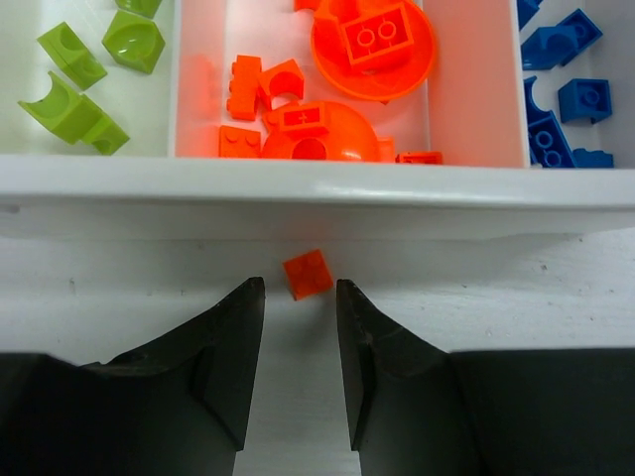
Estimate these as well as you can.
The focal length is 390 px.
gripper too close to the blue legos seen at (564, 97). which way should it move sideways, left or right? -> left
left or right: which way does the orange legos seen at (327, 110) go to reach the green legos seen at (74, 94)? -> left
